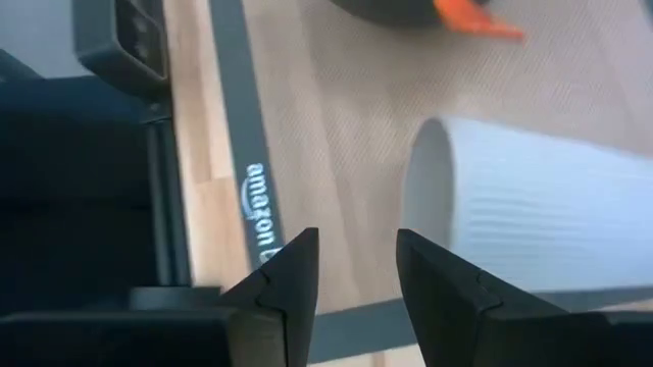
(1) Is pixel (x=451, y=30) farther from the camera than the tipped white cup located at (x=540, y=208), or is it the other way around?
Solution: Pixel (x=451, y=30)
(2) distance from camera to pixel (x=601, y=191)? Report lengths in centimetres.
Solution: Roughly 13.5 centimetres
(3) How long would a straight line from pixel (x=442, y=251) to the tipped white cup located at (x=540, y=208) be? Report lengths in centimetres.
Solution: Roughly 6.9 centimetres
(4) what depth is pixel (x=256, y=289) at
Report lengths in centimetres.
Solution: Roughly 6.5 centimetres
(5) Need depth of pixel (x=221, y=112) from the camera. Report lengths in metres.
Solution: Roughly 0.220 metres
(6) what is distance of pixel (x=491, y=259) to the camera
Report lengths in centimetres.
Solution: Roughly 12.8 centimetres
